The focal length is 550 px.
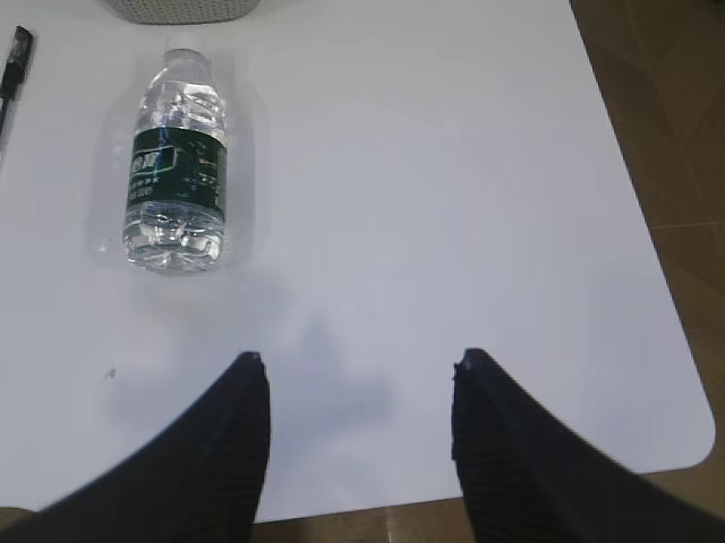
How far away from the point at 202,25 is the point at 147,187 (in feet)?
0.626

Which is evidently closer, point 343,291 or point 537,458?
point 537,458

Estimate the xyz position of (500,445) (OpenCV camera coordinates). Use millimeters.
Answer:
(21, 31, 87)

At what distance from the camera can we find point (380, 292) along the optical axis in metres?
0.387

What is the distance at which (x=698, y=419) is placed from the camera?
1.204 feet

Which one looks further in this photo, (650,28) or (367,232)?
(650,28)

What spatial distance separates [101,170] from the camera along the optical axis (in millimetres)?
409

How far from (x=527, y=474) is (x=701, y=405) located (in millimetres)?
366

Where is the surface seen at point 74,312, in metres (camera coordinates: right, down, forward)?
(-0.191, 0.041, 0.369)

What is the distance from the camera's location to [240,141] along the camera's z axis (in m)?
0.425

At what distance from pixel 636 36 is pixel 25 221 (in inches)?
63.68

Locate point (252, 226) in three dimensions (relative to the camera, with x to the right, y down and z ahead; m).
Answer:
(-0.081, -0.017, 0.400)

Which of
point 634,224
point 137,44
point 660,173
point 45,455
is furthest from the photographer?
point 660,173

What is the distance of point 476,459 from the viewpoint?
0.333 feet

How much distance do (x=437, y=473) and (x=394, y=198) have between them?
0.192 metres

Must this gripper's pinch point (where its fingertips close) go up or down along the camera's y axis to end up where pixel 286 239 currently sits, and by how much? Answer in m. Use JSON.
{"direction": "up", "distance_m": 0.033}

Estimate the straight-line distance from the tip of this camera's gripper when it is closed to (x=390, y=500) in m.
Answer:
0.252

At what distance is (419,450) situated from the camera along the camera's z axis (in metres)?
0.350

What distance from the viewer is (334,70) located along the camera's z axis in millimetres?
455

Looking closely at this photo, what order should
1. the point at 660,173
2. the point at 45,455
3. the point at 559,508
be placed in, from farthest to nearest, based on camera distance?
the point at 660,173
the point at 45,455
the point at 559,508

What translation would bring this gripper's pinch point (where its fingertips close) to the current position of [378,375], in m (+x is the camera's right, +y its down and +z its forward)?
(0.010, 0.057, 0.245)

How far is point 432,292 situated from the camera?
389 millimetres

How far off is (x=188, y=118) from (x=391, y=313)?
0.188 metres

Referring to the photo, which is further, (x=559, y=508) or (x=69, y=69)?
(x=69, y=69)

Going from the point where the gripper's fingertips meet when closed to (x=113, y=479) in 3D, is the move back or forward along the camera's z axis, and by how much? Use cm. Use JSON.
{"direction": "back", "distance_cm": 4.9}

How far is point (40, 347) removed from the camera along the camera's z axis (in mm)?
359

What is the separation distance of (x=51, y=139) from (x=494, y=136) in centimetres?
33.6
